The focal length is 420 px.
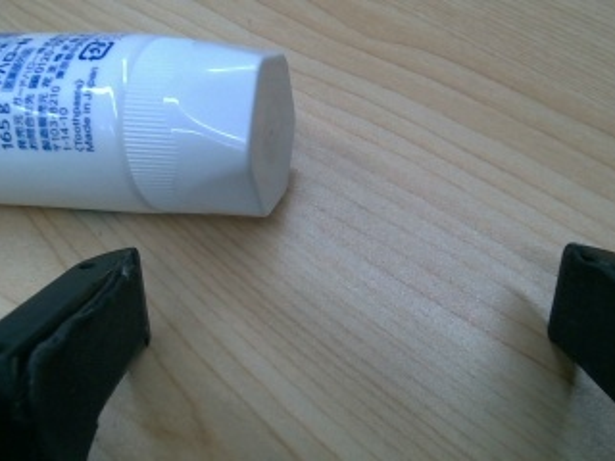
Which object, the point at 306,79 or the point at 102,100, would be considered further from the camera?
the point at 306,79

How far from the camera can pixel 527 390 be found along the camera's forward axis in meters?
0.09

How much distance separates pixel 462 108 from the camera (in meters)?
0.13

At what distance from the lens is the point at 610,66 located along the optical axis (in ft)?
0.45

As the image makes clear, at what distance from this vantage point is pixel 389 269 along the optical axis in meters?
0.11

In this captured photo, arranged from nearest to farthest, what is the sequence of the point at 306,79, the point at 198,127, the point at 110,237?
the point at 198,127 < the point at 110,237 < the point at 306,79

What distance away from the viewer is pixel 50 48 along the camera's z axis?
0.09 m

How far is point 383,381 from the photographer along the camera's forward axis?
0.09m

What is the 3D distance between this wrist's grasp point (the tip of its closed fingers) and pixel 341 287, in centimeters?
1.1

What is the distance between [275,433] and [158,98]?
73 millimetres

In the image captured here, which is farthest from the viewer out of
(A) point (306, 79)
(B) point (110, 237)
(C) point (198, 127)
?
(A) point (306, 79)

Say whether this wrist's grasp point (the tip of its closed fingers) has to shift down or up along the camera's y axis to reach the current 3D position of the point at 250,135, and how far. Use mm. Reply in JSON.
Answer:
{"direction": "up", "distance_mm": 25}

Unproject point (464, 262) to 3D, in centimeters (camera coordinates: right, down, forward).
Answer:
(4.0, 0.8, 10.7)

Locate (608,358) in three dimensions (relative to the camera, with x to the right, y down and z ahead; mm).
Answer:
(52, 22, 71)

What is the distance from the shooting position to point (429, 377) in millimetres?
95

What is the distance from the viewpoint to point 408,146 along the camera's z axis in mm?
123

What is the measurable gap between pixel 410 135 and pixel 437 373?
0.223 ft

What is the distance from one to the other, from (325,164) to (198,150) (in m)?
0.05

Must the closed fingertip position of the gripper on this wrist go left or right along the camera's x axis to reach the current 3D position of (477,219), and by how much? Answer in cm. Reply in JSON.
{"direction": "right", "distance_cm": 3.6}

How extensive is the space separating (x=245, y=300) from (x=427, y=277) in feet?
0.15

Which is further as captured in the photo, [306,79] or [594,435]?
[306,79]

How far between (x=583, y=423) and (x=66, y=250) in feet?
0.43

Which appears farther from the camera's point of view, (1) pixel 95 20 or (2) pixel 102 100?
(1) pixel 95 20

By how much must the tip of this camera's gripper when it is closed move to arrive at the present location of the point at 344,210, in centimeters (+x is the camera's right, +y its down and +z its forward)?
(0.0, -1.2, 0.1)

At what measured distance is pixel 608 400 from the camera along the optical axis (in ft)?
0.30

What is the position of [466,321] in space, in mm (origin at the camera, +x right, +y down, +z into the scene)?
(38, 22, 100)

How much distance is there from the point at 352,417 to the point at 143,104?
0.08 meters
